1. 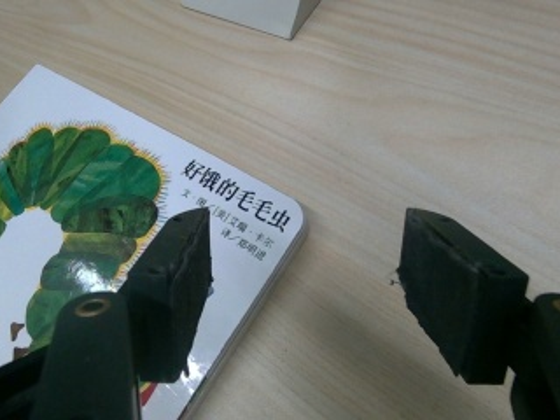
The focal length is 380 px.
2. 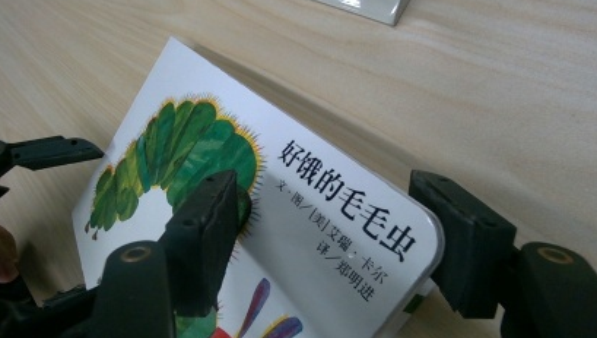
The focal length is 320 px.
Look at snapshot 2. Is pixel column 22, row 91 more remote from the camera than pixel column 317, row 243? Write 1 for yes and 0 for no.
1
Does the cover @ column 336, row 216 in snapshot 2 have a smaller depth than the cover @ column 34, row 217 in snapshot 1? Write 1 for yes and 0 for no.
1
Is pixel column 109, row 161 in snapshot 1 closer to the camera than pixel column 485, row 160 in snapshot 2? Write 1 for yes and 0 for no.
0
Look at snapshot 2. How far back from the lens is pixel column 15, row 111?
277 millimetres
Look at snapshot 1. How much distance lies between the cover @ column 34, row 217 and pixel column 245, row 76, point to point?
119 millimetres
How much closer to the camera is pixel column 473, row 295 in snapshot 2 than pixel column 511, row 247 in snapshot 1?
65 millimetres
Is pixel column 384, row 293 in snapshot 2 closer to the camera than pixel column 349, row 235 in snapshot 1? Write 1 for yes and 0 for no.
1
